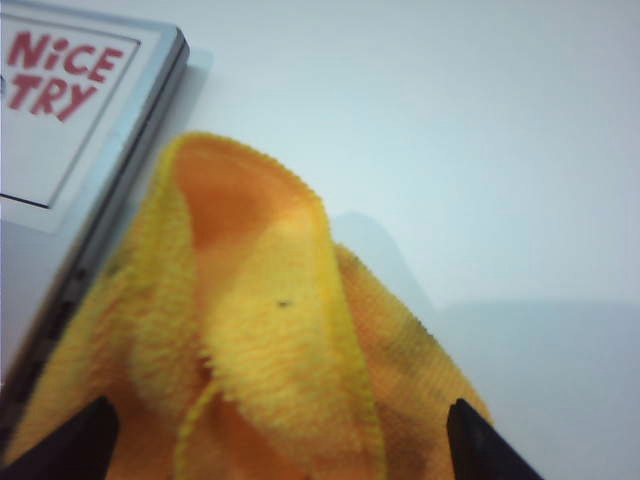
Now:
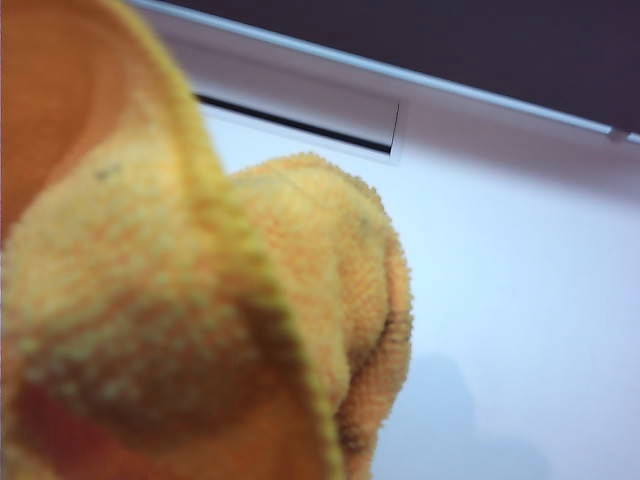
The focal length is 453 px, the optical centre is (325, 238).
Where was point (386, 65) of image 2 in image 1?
out of view
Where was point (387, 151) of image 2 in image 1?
out of view
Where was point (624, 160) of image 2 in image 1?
out of view
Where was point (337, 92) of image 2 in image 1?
out of view
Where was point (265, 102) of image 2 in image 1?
out of view
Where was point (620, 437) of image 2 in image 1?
out of view
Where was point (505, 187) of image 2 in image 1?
out of view
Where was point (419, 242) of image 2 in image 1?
out of view
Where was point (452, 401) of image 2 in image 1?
out of view
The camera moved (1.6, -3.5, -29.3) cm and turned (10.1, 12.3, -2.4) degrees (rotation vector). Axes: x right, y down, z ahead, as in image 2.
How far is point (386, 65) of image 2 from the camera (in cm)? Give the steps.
Same point in image 1: out of view, so can't triangulate
Estimated depth: about 65.5 cm
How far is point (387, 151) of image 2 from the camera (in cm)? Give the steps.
Same point in image 1: out of view, so can't triangulate
Estimated depth: about 58.1 cm
